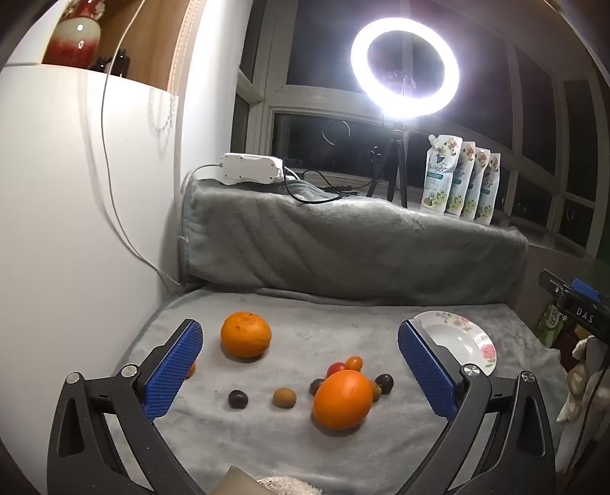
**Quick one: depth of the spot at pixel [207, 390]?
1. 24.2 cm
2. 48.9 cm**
1. 24.2 cm

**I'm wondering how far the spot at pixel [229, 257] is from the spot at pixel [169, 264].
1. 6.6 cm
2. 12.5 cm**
2. 12.5 cm

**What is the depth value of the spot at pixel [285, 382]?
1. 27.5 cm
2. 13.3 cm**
1. 27.5 cm

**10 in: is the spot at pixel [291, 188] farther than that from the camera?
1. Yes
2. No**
1. Yes

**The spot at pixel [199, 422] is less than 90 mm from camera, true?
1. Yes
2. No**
2. No

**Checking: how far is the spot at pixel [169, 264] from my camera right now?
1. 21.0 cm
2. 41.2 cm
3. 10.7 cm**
2. 41.2 cm

